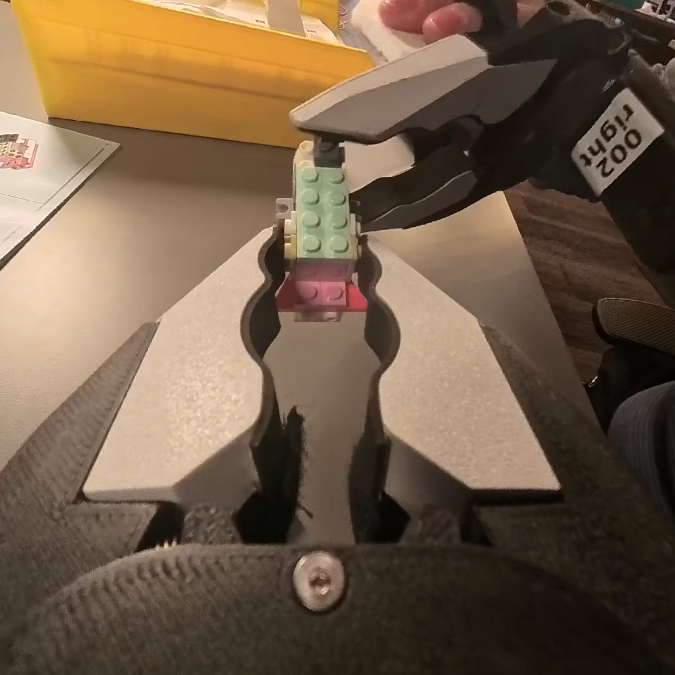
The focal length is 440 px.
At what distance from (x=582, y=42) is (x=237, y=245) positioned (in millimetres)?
216

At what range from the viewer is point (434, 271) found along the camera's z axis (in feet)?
1.09

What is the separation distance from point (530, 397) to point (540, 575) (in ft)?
0.11

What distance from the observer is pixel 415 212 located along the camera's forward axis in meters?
0.19

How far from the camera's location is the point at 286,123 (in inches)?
14.55

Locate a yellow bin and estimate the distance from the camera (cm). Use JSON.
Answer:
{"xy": [166, 61], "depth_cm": 30.2}

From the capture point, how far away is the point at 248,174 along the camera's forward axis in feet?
1.15

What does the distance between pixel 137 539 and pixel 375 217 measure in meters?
0.14

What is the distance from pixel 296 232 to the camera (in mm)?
124

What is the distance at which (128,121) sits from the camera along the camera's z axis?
33.8 cm

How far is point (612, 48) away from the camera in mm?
162

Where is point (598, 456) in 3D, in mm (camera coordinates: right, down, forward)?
(41, 18, 73)

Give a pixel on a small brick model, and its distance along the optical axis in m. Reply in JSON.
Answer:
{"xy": [321, 219], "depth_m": 0.125}

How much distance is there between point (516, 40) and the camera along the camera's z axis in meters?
0.13

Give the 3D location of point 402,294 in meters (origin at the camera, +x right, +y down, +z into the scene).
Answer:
(0.015, -0.011, 0.105)
